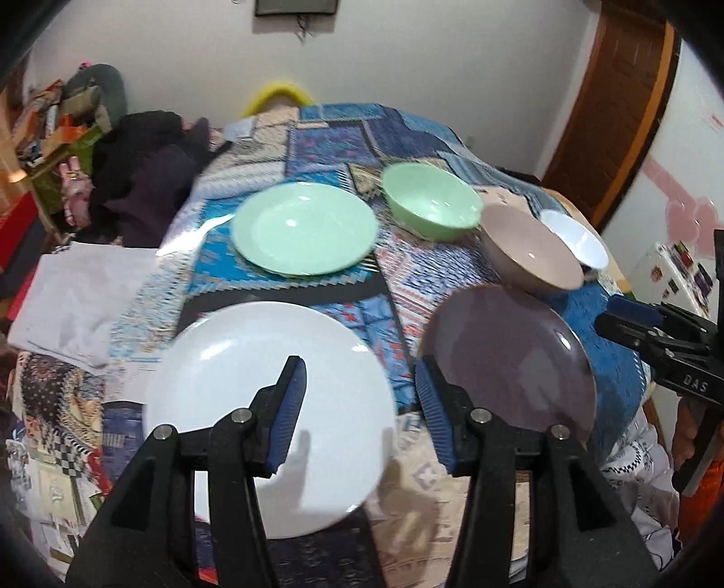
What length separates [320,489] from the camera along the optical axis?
144mm

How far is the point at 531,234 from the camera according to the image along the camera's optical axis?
33.0 cm

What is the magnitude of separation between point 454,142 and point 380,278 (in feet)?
2.077

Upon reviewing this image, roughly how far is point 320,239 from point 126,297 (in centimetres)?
38.5

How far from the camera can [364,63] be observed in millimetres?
1084

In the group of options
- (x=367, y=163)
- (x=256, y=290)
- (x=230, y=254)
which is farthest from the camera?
(x=367, y=163)

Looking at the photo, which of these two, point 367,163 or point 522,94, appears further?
point 522,94

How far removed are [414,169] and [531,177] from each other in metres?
2.263

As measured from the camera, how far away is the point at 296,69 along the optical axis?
103.4 centimetres

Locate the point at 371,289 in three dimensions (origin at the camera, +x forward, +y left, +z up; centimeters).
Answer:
(28.0, -0.9, 0.3)

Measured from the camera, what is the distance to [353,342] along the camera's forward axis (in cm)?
22.4

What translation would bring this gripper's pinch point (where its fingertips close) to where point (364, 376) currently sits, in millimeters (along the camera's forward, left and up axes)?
(76, -2, -30)

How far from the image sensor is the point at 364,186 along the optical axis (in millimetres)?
415

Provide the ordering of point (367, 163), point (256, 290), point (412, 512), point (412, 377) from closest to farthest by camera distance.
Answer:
point (412, 512) < point (412, 377) < point (256, 290) < point (367, 163)

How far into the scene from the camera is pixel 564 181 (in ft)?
5.327

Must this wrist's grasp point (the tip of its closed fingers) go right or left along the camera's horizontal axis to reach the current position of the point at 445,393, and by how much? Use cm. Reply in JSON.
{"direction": "right", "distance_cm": 2.8}

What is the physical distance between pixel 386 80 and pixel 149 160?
1.308m

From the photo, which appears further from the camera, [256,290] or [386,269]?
[386,269]

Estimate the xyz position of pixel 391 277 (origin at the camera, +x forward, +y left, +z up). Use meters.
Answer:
(0.287, -0.031, 0.015)

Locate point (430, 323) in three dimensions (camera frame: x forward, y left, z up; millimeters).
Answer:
(222, -56, -25)

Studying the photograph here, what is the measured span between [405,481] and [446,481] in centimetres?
2.9

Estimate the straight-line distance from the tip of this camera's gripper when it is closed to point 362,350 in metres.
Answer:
0.089

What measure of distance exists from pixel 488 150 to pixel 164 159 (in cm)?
199.5

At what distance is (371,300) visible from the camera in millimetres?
270

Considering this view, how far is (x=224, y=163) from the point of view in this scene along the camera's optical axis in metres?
0.519

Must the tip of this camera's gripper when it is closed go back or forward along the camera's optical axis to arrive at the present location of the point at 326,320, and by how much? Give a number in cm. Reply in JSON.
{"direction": "forward", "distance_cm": 10.4}

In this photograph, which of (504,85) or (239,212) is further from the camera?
(504,85)
